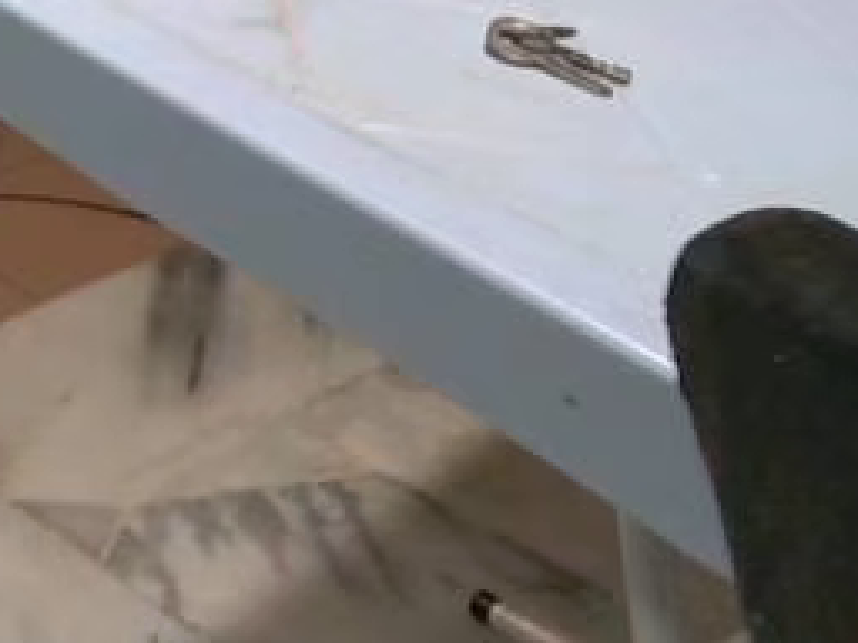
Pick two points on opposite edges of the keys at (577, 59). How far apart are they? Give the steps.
True size ≈ 5.2 cm
Endpoints: (487, 28), (633, 79)
Size in pixels = √((633 − 487)² + (79 − 28)²) = 155 px
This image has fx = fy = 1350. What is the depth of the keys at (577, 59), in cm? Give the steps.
Depth = focal length × true size ÷ size in pixels = 1350 × 5.2 ÷ 155 = 45.3 cm
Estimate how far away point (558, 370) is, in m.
0.324
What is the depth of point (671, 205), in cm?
38.1
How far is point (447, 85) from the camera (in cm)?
42.8
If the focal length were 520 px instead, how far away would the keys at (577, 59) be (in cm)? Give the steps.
Depth = focal length × true size ÷ size in pixels = 520 × 5.2 ÷ 155 = 17.4 cm
